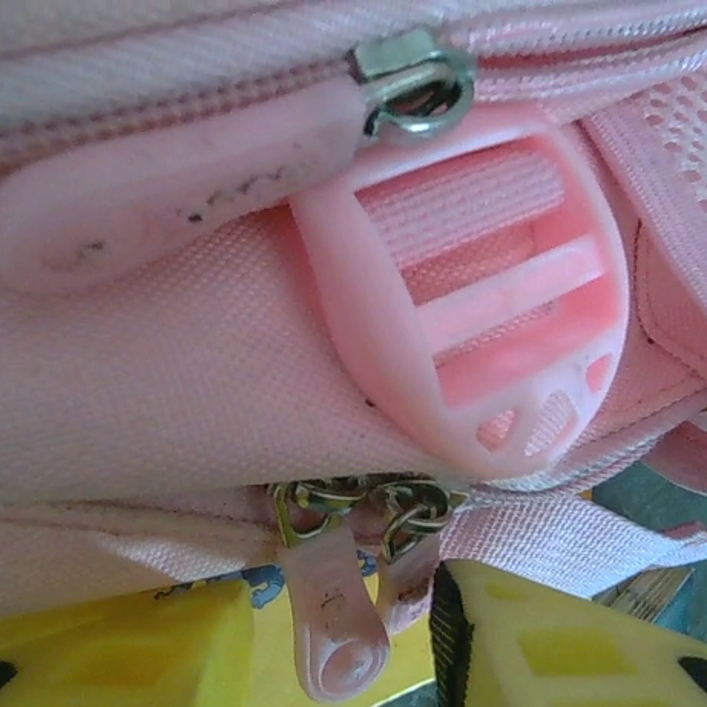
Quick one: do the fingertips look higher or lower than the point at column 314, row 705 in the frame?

higher

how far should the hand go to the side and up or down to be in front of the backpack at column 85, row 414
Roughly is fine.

left by 3 centimeters and up by 4 centimeters

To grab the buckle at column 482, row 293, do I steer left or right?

right

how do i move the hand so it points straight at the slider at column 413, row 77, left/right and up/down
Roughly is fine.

right by 1 centimeter and up by 7 centimeters

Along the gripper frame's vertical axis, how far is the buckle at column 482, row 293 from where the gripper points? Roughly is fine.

up by 5 centimeters

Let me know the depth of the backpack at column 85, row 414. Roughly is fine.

about 6 centimeters

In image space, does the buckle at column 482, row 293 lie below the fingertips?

no

